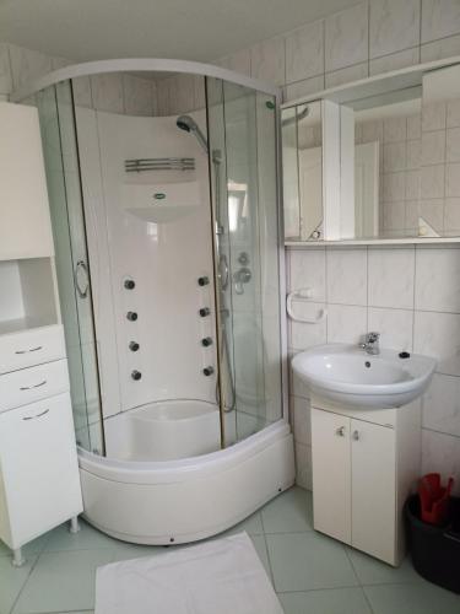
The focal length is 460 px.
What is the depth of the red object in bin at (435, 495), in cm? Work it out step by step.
Edge pixels: (435, 472), (435, 524)
Actual size ≈ 22.0 cm
Size in pixels = 524 - 472 = 52 px
Depth = focal length * actual size / size in pixels = 460 * 22.0 / 52 = 194.6 cm
